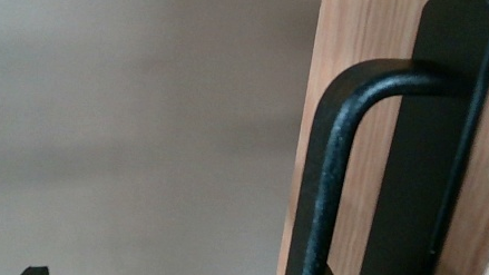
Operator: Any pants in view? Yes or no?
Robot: no
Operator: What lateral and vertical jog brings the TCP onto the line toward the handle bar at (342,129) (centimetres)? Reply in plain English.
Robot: In the wrist camera view, aligning the jaws with the handle bar at (342,129) takes a move of 4.7 cm right and 5.6 cm up.
